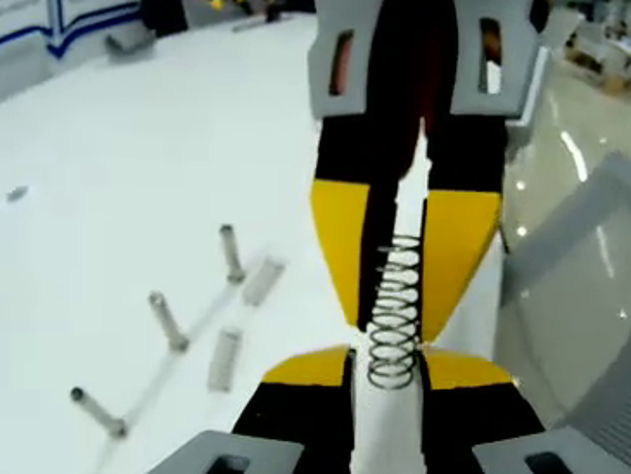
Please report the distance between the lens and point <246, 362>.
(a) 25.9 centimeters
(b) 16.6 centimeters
a
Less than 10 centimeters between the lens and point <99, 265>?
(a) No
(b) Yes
a
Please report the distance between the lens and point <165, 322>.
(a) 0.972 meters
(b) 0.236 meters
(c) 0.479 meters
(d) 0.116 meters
b
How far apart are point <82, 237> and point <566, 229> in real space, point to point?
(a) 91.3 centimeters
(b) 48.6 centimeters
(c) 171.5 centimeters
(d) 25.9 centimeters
b
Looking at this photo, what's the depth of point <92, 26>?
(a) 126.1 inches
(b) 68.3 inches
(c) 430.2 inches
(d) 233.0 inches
b
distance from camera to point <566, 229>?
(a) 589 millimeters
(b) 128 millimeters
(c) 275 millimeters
c
